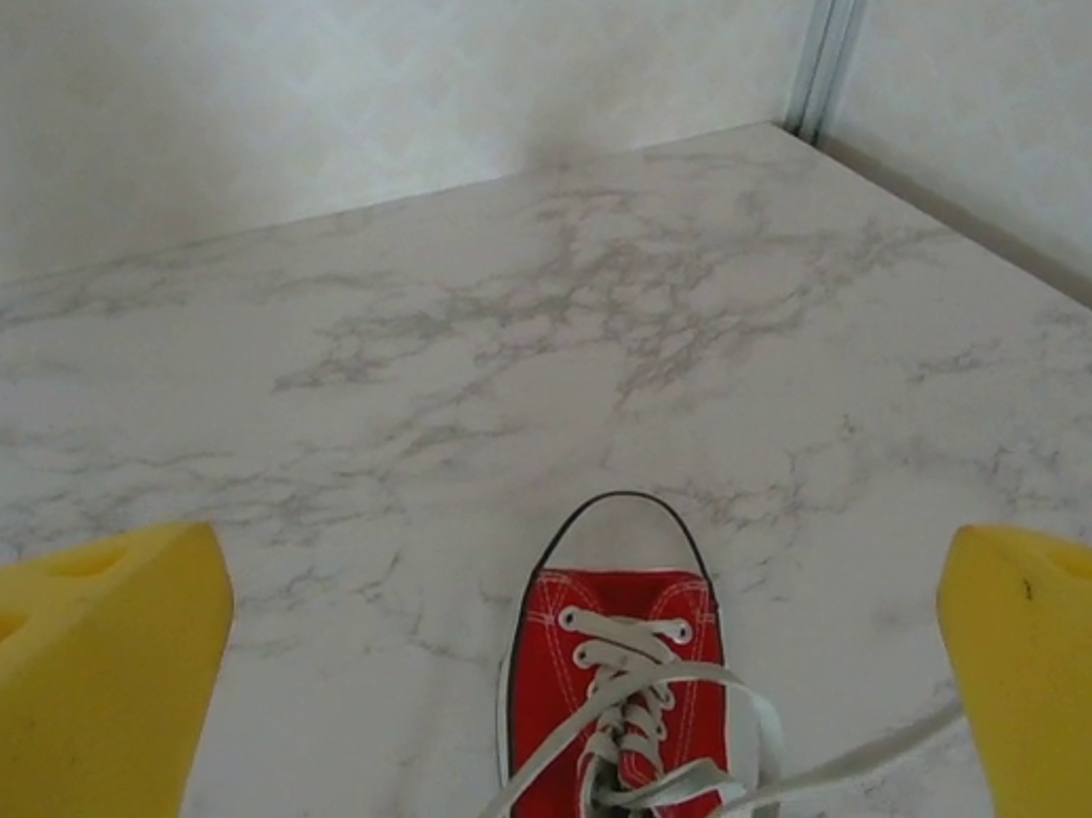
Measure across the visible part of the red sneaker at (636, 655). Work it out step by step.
Real size: about 8.5 cm
Edge pixels: (507, 655), (722, 655)
Size in the image = 722 - 507 = 215 px
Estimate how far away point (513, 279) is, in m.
0.577
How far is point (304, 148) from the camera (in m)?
0.583
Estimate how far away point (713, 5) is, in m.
0.720
